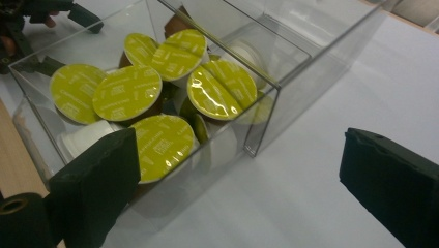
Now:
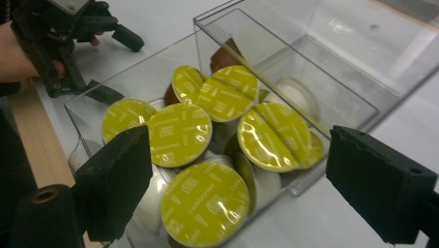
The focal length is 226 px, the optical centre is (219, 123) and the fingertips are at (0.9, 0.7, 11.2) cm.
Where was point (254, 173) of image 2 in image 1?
[207, 129]
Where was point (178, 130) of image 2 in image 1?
[129, 88]
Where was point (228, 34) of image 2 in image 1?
[179, 2]
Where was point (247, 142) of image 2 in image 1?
[196, 95]
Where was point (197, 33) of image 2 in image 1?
[148, 0]
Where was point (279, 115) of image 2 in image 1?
[226, 70]
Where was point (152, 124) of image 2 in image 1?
[104, 85]
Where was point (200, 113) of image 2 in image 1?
[151, 72]
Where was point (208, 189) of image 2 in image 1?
[156, 135]
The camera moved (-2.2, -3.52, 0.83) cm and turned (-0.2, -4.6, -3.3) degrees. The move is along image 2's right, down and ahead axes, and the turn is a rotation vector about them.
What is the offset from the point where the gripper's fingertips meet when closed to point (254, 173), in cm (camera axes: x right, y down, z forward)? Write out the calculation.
Match in image 1: (207, 129)
Lens distortion: small
With the camera's turn undone = (207, 129) rotated by (0.2, 4.6, 3.3) degrees = (225, 128)
Shift in y = 128 - 173 = -45 px
Pixels from centre = 128 - 123 = 5 px
Depth = (focal length · move down - pixels from centre · move ahead) / shift = (226 · (-3.52) - 5 · 0.83) / (-45) = (-795.52 - 4.15) / (-45) = -799.67 / (-45) = 17.8 cm
Right of the camera = (x - centre x) · depth / focal length = (254 - 219) · 17.8 / 226 = 2.8 cm
Down from the camera = (y - centre y) · depth / focal length = (173 - 123) · 17.8 / 226 = 3.9 cm
Offset = (right, down, depth) - fingertips = (2.8, 3.9, 17.8) - (0.9, 0.7, 11.2) = (1.9, 3.2, 6.6) cm
Would closing now pinch that exact spot? no
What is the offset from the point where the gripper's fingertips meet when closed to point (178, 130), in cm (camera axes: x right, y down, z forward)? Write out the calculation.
Match in image 1: (129, 88)
Lens distortion: small
With the camera's turn undone = (129, 88) rotated by (0.2, 4.6, 3.3) degrees = (151, 84)
Shift in y = 84 - 130 = -46 px
Pixels from centre = 84 - 123 = -39 px
Depth = (focal length · move down - pixels from centre · move ahead) / shift = (226 · (-3.52) - (-39) · 0.83) / (-46) = (-795.52 - (-32.37)) / (-46) = -763.15 / (-46) = 16.6 cm
Right of the camera = (x - centre x) · depth / focal length = (178 - 219) · 16.6 / 226 = -3.0 cm
Down from the camera = (y - centre y) · depth / focal length = (130 - 123) · 16.6 / 226 = 0.5 cm
Offset = (right, down, depth) - fingertips = (-3.0, 0.5, 16.6) - (0.9, 0.7, 11.2) = (-3.9, -0.2, 5.4) cm
Would closing now pinch that exact spot? no
